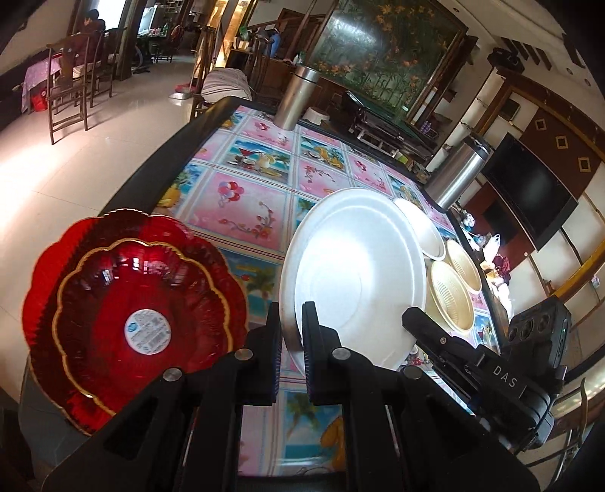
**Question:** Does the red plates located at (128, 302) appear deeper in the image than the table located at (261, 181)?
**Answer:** No.

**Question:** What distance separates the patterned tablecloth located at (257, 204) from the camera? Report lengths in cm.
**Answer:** 34.5

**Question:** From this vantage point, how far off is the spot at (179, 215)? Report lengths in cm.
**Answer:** 27.8

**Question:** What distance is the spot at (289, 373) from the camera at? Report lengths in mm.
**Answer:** 208

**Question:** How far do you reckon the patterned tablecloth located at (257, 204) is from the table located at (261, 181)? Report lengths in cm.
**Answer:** 5.9

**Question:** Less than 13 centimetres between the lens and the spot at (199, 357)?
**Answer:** No.

